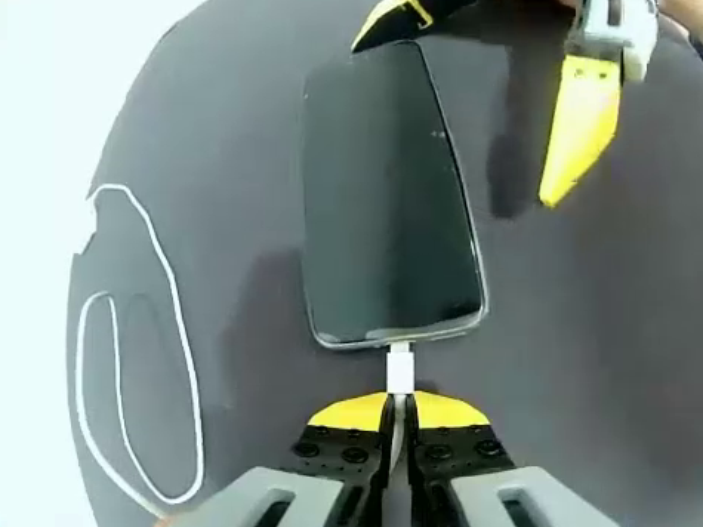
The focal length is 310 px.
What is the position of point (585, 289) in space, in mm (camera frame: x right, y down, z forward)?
(94, 12, 101)

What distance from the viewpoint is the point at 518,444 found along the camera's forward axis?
3.84 inches

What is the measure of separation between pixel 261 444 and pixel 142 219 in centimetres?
20.5

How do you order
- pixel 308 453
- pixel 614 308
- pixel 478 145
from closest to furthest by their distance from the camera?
pixel 308 453
pixel 614 308
pixel 478 145

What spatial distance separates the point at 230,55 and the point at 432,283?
288mm

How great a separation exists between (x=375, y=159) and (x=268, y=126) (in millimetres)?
85

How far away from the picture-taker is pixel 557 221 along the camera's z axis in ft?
0.36

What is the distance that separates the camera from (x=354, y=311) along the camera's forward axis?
13.5 centimetres

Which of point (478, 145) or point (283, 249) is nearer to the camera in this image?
point (478, 145)

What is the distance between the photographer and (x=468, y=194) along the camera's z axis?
128 mm

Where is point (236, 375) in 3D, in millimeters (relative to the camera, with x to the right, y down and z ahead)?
(-64, 60, 155)

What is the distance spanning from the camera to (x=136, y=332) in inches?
7.91

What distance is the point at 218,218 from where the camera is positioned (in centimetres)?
18.4

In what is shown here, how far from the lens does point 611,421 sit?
8.3 cm

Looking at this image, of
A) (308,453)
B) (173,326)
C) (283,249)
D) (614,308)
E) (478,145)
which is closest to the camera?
(308,453)

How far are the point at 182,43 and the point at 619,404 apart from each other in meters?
0.57

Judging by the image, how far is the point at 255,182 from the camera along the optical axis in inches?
6.99

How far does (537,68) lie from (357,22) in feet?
0.45

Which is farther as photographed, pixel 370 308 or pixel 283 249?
pixel 283 249

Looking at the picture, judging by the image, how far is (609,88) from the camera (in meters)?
0.07

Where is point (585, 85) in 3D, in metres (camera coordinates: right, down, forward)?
(0.082, -0.065, 0.075)

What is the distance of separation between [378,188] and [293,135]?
0.07 metres

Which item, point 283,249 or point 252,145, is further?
point 252,145
